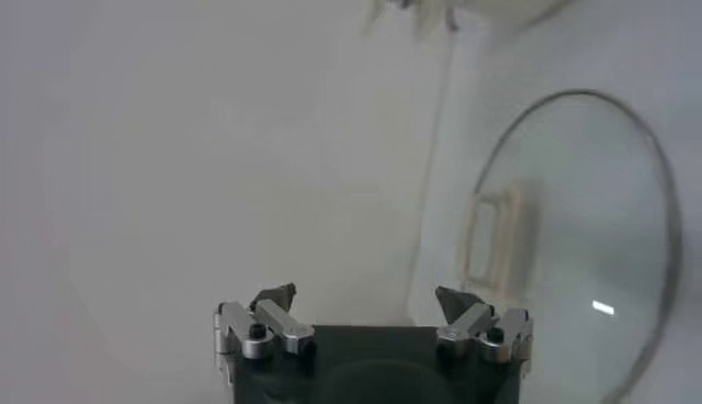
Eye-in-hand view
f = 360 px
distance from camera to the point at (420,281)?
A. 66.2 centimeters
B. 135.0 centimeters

A

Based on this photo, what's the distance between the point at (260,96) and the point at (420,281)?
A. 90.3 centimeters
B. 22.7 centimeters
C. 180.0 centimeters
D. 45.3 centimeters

D

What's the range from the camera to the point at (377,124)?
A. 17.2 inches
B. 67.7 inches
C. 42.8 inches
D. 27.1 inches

D

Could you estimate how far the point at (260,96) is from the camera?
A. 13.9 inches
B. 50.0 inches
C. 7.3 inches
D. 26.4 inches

D

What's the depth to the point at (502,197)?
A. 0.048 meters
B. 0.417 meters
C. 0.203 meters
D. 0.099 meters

B

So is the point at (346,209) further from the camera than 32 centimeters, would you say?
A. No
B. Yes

B

